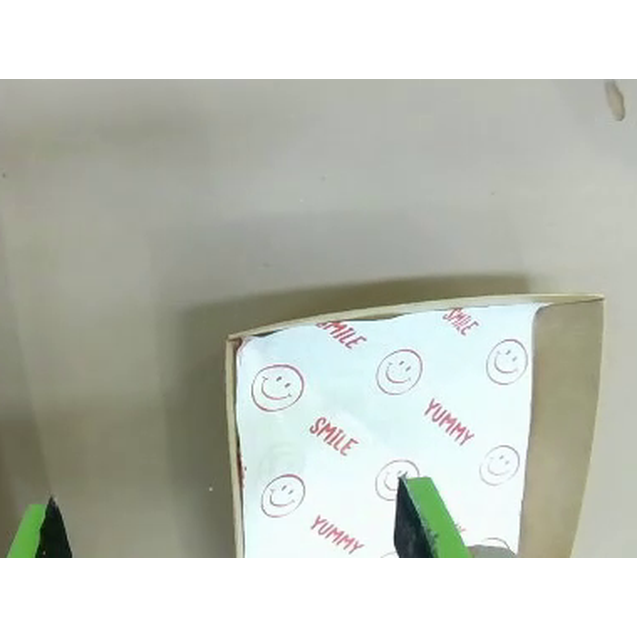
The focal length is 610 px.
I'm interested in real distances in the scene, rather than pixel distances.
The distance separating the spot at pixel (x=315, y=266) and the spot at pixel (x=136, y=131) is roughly 8 centimetres.
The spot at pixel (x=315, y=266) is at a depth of 21 centimetres.
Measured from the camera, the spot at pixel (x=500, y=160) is 22 centimetres away.
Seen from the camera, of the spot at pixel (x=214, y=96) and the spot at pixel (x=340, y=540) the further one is the spot at pixel (x=340, y=540).
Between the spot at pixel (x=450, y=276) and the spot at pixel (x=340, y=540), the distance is 11 centimetres.
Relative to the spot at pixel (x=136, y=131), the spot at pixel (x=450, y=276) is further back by 4 centimetres.
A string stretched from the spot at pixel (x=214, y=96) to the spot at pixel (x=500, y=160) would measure 11 centimetres.
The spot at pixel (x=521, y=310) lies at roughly 23 centimetres from the camera.
